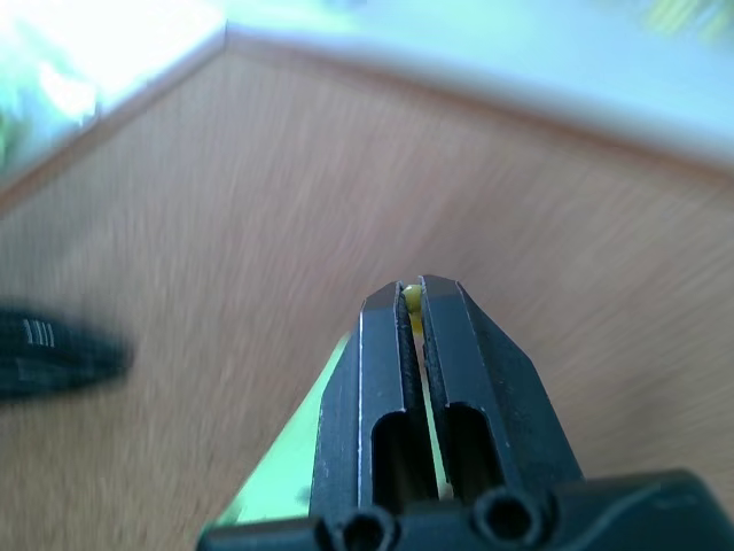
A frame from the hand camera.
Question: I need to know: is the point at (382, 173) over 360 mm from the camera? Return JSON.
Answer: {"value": false}

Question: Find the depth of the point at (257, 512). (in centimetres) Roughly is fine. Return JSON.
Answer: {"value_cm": 13}

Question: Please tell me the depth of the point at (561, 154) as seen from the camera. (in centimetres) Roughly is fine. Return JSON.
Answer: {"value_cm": 20}

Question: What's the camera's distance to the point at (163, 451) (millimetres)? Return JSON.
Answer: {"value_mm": 143}

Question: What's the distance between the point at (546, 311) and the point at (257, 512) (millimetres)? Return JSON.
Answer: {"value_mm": 115}

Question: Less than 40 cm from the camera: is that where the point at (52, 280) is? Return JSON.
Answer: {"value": true}

